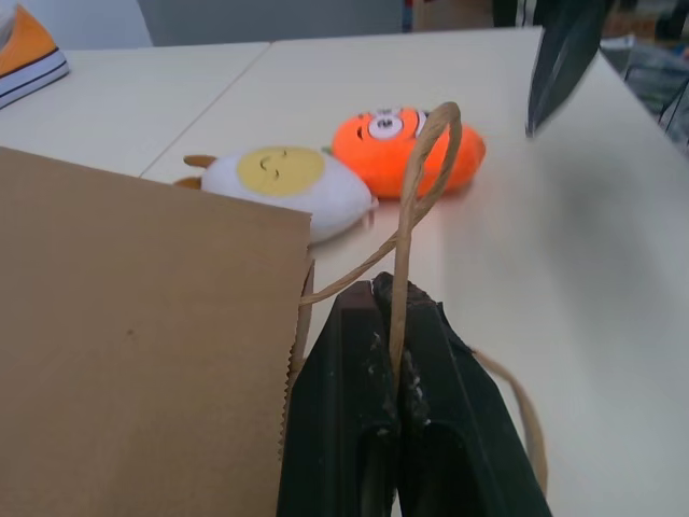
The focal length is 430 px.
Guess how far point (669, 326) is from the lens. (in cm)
Point (669, 326) sits about 18.3 centimetres away.
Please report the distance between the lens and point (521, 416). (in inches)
Estimated at 6.3 inches.
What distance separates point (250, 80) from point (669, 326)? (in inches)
Estimated: 16.5 inches.
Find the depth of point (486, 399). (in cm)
Close to 6.1 centimetres.
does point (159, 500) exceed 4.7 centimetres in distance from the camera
yes
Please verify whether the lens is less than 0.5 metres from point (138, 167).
yes
